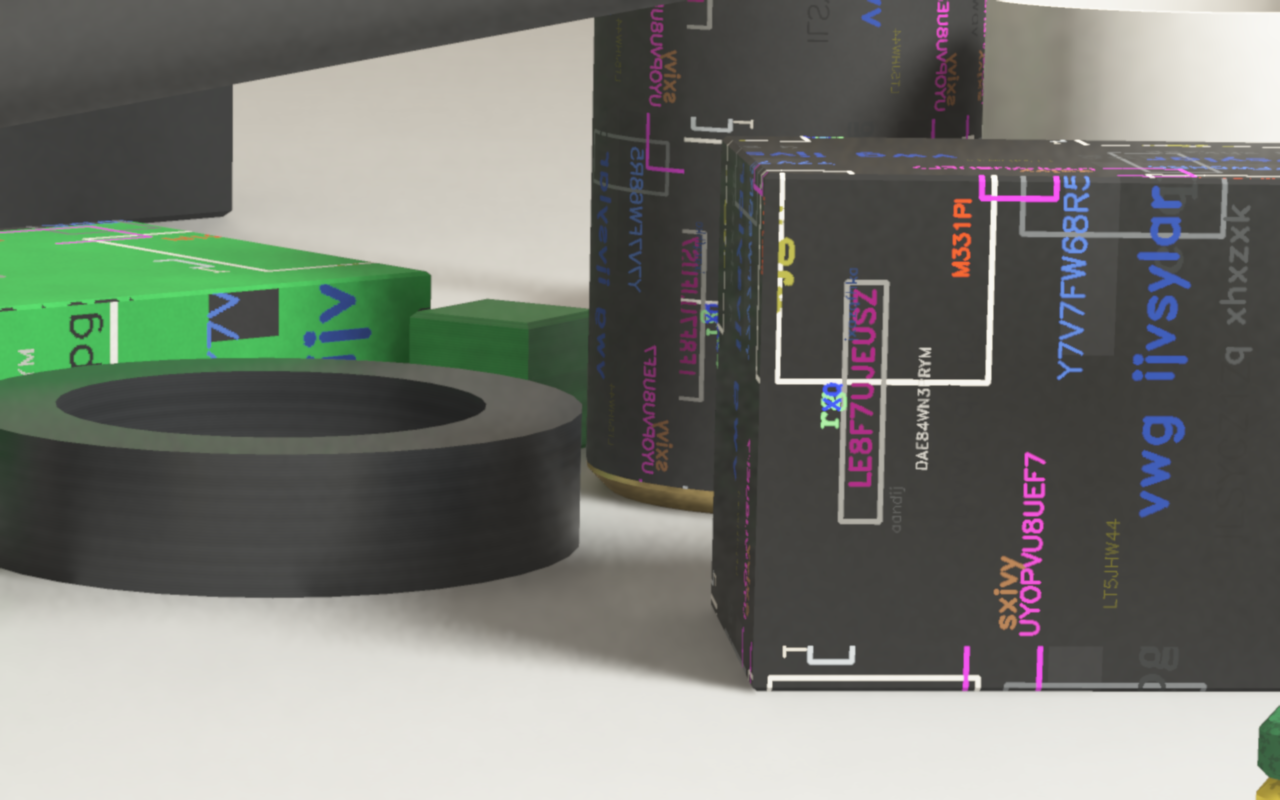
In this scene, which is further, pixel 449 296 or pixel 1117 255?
pixel 449 296

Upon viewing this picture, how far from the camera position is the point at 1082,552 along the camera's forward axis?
619 millimetres

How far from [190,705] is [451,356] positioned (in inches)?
8.87

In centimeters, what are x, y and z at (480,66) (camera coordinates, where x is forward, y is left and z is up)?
(185.8, 7.2, 15.0)

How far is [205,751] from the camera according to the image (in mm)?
575

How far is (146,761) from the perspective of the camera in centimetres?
56.9

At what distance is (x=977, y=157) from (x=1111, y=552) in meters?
0.07

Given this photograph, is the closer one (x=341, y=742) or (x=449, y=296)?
(x=341, y=742)

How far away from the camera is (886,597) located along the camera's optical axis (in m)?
0.62

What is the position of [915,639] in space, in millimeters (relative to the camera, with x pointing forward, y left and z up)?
(619, -41, -36)

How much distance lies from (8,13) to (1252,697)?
211 mm

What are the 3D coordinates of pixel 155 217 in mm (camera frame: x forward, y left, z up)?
(1215, 143, 54)

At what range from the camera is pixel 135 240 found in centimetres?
87.7

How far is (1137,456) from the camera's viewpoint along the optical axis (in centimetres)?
61.8

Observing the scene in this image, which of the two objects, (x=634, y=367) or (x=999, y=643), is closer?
(x=999, y=643)

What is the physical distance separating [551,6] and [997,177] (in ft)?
0.23

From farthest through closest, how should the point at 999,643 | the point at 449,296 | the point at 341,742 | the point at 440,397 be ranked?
the point at 449,296, the point at 440,397, the point at 999,643, the point at 341,742

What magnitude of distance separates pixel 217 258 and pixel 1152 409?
286 millimetres

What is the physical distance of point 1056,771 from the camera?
0.57m

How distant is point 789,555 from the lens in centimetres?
61.6

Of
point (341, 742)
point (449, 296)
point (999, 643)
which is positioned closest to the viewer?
point (341, 742)

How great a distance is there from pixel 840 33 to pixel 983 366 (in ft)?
0.48

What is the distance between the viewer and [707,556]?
2.375ft
